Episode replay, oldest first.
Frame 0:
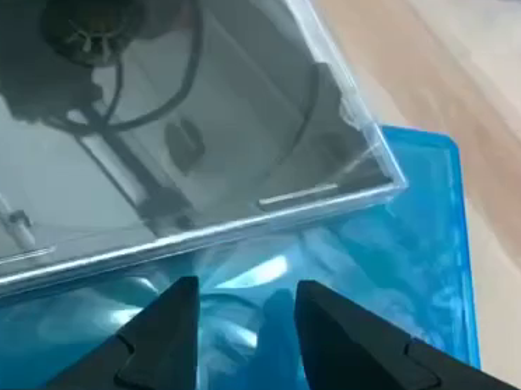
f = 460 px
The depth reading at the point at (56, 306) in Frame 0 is 103 mm.
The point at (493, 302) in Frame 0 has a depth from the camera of 146 mm.
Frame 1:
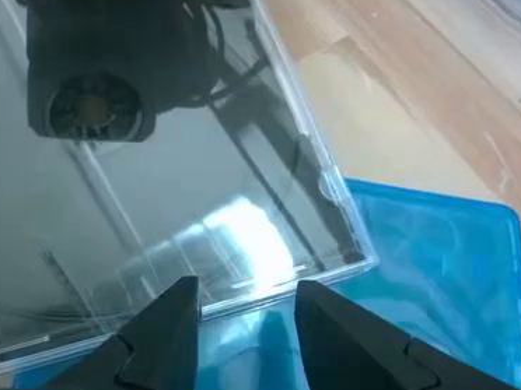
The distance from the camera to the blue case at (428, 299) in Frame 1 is 139 mm.
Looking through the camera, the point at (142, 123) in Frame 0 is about 122 mm away.
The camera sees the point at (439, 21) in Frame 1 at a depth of 197 mm.
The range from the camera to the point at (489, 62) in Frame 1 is 192 mm.
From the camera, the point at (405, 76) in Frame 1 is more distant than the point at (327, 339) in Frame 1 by 95 mm.
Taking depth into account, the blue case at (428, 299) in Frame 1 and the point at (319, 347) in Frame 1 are 62 mm apart.
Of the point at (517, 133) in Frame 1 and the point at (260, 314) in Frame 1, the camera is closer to the point at (260, 314) in Frame 1.
